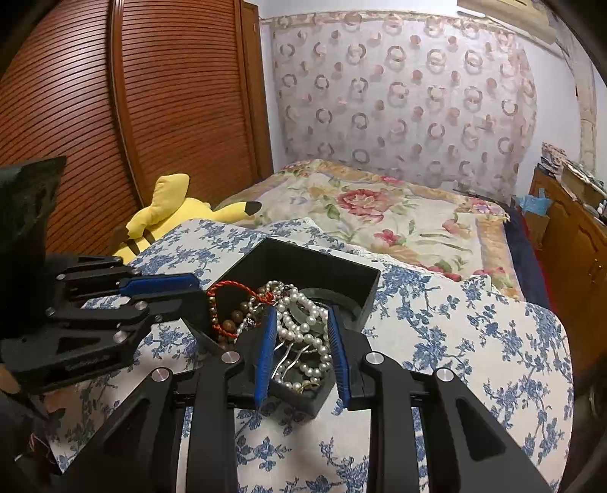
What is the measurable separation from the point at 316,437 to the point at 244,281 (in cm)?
16.6

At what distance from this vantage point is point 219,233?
0.38 metres

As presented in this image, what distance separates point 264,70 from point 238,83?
3.418 ft

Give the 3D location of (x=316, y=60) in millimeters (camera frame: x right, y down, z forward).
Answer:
(123, -1672, 1479)

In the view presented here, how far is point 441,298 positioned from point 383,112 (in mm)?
1864

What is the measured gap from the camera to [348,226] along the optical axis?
0.87m

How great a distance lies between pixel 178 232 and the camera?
1.314 ft

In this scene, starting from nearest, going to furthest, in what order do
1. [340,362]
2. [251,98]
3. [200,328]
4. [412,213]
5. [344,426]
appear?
[340,362]
[344,426]
[200,328]
[412,213]
[251,98]

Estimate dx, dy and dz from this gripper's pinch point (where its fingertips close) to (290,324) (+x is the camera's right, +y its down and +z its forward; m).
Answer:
(-0.011, 0.021, 0.062)

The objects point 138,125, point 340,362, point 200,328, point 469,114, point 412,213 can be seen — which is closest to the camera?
point 340,362

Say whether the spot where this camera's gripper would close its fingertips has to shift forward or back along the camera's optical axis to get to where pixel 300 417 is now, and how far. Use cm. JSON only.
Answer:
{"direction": "forward", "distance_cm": 2.6}

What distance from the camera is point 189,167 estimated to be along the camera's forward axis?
0.90 m

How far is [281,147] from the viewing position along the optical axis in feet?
7.11

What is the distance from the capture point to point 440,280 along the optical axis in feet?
0.83

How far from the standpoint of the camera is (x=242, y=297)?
9.52 inches

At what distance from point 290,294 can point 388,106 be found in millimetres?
1924

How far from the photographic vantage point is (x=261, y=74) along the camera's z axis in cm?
160.2

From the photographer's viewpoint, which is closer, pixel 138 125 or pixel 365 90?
pixel 138 125

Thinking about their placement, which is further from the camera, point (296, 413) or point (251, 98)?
point (251, 98)

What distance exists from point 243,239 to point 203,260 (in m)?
0.07

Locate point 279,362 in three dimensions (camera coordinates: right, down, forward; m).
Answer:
(-0.021, 0.095, 0.194)

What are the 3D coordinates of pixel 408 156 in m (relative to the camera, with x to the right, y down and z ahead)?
(0.887, -0.829, 1.687)

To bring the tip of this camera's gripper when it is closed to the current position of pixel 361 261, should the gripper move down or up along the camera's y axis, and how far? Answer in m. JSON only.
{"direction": "up", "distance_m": 0.029}

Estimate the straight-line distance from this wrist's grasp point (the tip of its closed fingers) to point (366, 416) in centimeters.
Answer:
10.7

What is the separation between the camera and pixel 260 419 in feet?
0.51

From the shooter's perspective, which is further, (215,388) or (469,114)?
(469,114)

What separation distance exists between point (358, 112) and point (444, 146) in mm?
765
